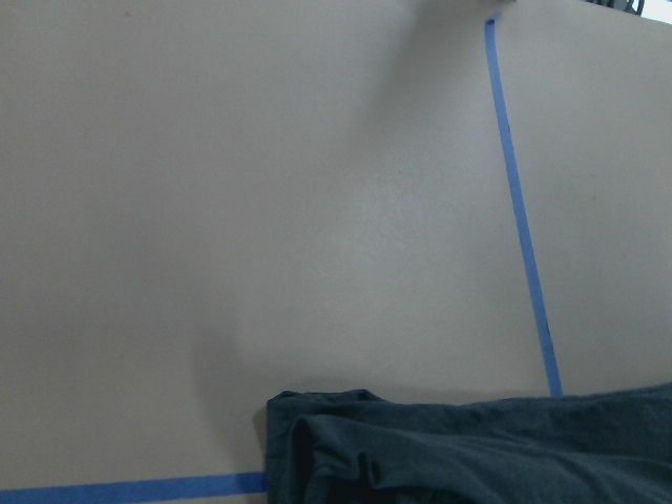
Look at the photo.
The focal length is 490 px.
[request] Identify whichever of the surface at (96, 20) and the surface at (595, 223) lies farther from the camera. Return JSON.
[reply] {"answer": "surface at (595, 223)"}
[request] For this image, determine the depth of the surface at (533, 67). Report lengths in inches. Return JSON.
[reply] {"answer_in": 16.3}
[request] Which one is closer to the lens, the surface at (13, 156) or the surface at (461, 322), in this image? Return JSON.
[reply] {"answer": "surface at (13, 156)"}
